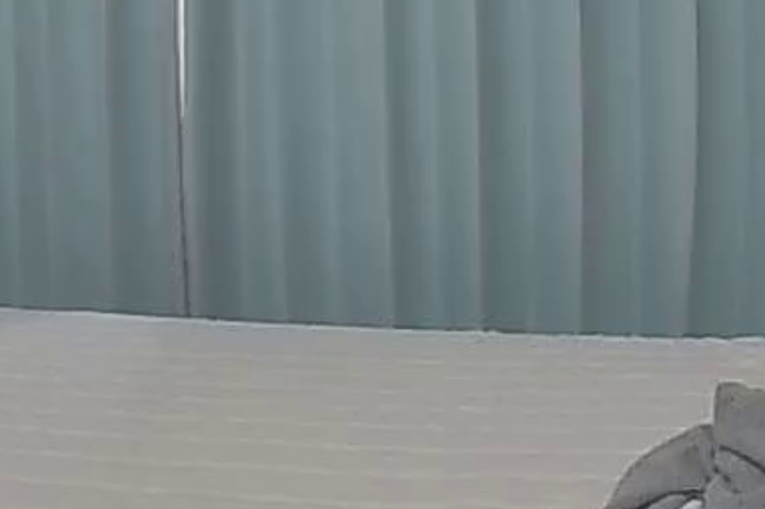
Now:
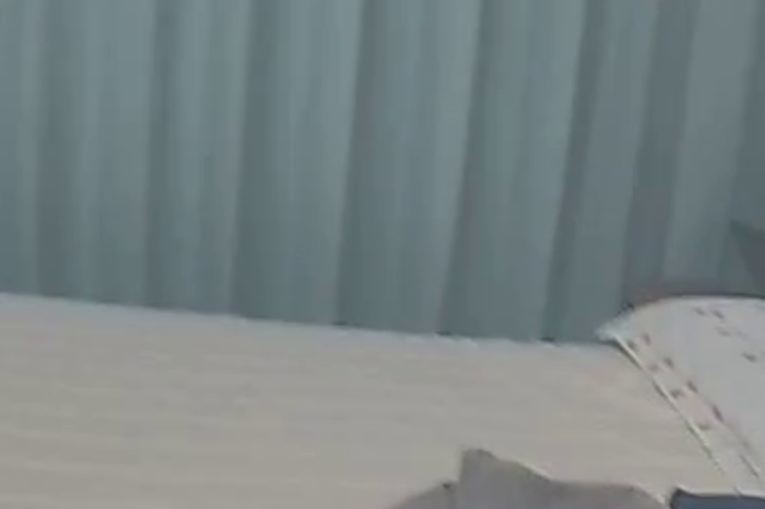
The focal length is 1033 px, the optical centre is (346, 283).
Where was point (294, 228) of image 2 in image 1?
[536, 246]
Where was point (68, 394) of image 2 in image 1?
[335, 392]
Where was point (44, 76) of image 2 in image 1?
[287, 122]
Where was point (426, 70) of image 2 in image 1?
[651, 85]
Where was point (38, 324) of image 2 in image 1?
[299, 342]
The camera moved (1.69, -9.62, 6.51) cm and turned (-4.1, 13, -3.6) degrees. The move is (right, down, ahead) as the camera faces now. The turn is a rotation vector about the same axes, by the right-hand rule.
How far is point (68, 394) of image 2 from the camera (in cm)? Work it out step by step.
Match in image 1: (335, 392)
Lens distortion: small
Corrected for the turn = (335, 392) rotated by (4.1, -13, 3.6) degrees = (92, 311)
Parallax in y = 311 - 394 = -83 px
Pixels from centre = 311 - 283 = 28 px
Depth = (focal length * move down - pixels from centre * move ahead) / parallax = (1033 * (-9.62) - 28 * 6.51) / (-83) = (-9937.46 - 182.28) / (-83) = -10119.74 / (-83) = 121.9 cm
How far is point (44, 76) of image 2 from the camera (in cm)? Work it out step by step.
Match in image 1: (287, 122)
Lens distortion: too large to triangulate
Depth ≈ 183.9 cm
